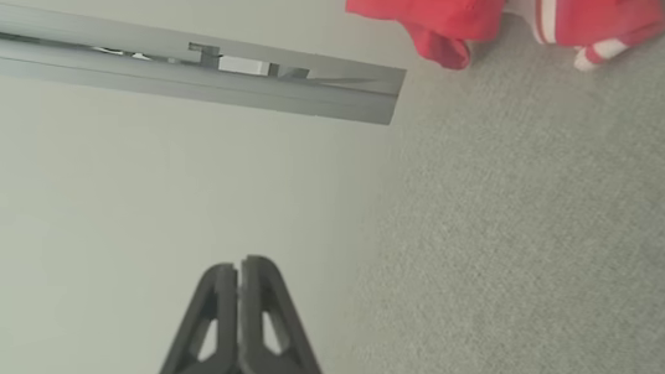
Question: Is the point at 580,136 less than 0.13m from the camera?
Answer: No.

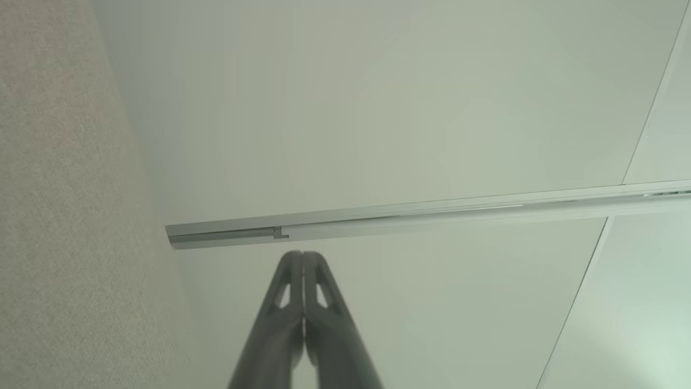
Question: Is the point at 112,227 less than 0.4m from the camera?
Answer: Yes.

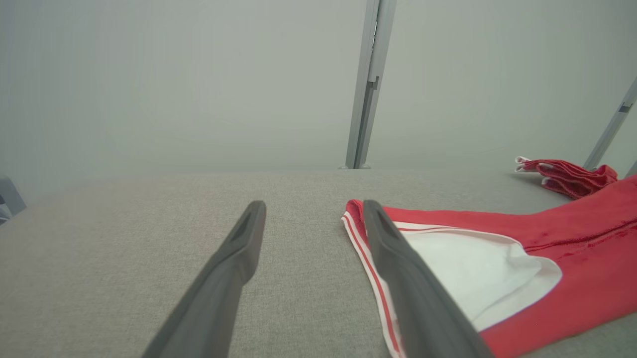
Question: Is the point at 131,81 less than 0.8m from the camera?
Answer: Yes.

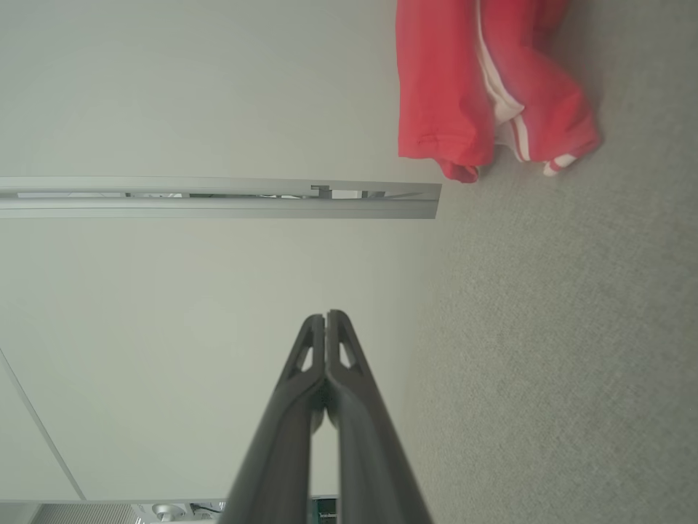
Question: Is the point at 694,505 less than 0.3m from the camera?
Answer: Yes.

